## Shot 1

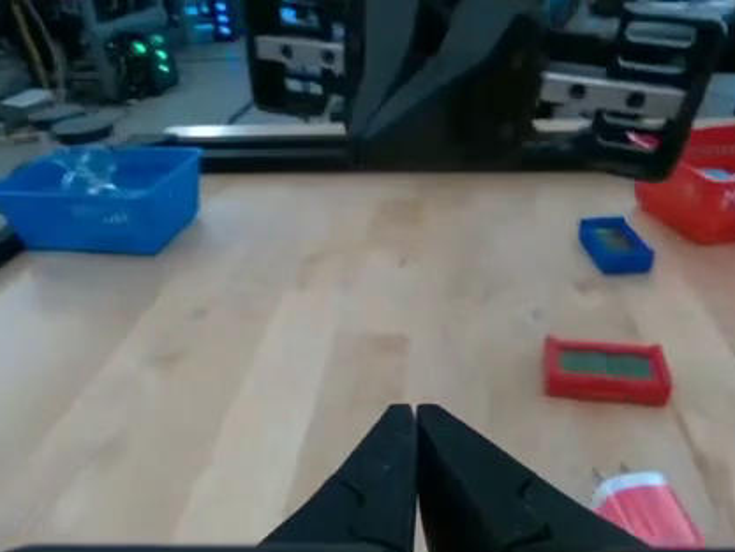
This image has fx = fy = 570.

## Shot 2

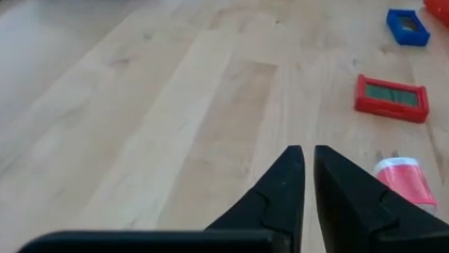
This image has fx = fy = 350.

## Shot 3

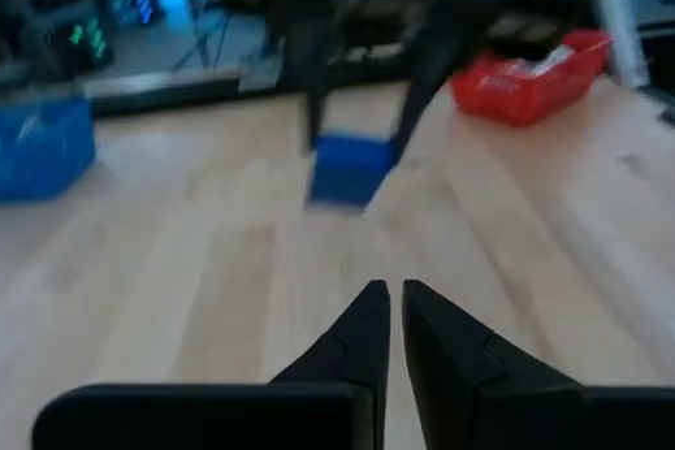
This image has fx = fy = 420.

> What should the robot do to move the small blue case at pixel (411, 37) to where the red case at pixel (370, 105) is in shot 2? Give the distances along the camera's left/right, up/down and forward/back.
left: 7.4 centimeters / down: 7.5 centimeters / back: 9.7 centimeters
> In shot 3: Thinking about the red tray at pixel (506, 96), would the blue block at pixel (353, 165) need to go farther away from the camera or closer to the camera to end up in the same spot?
farther
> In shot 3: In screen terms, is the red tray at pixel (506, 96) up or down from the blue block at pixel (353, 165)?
up
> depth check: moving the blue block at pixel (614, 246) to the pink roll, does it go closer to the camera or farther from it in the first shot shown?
closer
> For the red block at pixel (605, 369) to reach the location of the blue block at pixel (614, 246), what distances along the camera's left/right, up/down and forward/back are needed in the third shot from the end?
right: 5.4 centimeters / up: 8.1 centimeters / forward: 10.9 centimeters
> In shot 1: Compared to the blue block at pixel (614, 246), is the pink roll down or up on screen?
down
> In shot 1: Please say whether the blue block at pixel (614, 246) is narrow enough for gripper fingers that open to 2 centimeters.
nope
